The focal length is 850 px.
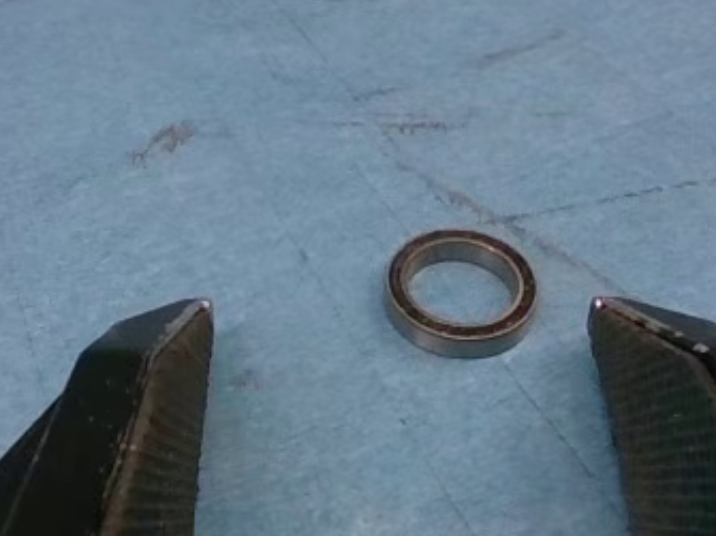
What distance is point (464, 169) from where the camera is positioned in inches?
5.21

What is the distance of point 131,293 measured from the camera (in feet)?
0.377

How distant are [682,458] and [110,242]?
0.082m

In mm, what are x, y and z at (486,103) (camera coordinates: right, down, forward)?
(22, -28, 144)

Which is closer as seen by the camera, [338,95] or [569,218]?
[569,218]

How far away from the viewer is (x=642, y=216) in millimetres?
125

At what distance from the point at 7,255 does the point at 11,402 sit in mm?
27

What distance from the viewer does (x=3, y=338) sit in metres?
0.110

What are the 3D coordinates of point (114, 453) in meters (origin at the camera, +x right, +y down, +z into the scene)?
(-0.022, 0.016, 0.073)

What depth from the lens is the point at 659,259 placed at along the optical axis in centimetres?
11.9

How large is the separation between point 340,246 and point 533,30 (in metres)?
0.068

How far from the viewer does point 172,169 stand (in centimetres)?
13.3

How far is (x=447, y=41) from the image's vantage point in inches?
6.20

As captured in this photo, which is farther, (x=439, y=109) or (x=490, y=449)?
(x=439, y=109)

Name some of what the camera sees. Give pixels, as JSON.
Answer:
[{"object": "small dark ring", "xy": [462, 291]}]

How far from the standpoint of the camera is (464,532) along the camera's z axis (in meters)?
0.092

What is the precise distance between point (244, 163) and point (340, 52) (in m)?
0.035

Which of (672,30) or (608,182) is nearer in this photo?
(608,182)
